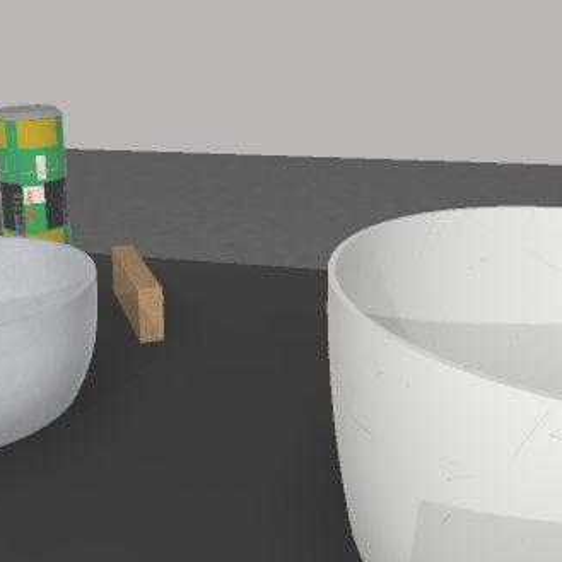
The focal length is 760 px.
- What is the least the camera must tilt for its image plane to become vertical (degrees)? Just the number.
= 21
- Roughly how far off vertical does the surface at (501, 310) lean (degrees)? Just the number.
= 6
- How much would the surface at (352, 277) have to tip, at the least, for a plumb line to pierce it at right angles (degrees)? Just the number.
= 88
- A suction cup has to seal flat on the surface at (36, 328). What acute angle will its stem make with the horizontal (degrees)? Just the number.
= 0
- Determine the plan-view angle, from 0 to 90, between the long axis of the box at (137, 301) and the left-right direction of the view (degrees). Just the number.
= 68
